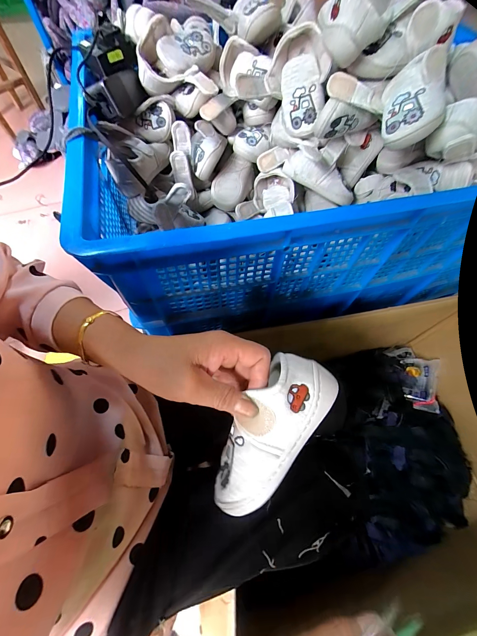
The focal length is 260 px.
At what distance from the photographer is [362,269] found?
18.89 inches

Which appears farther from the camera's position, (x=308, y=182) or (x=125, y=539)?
(x=308, y=182)

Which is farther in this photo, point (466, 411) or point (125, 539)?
point (466, 411)

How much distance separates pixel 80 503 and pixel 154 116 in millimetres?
600

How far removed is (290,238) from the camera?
358mm

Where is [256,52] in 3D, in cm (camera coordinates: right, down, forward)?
(3.3, -48.3, 47.7)

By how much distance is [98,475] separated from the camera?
243mm

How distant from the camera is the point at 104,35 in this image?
0.449m

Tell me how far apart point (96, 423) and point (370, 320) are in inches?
21.28

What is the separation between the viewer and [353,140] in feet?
1.570

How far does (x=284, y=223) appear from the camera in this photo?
1.044 ft

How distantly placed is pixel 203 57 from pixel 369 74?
0.958 ft

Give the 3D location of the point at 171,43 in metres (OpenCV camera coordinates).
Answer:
(-0.120, -0.494, 0.473)

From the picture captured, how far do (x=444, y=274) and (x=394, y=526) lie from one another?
0.572 m

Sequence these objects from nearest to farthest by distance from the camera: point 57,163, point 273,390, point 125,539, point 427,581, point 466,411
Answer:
1. point 273,390
2. point 125,539
3. point 427,581
4. point 466,411
5. point 57,163

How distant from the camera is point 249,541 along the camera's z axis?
29.1cm

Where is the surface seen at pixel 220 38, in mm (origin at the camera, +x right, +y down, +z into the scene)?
(-38, -605, 568)

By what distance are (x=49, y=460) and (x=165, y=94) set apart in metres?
0.605

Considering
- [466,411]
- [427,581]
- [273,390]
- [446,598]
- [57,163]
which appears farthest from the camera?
[57,163]

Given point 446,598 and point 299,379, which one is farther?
point 446,598

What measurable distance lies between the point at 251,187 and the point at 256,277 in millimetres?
264

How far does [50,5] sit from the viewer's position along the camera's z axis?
105.2 centimetres

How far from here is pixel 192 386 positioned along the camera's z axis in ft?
0.645
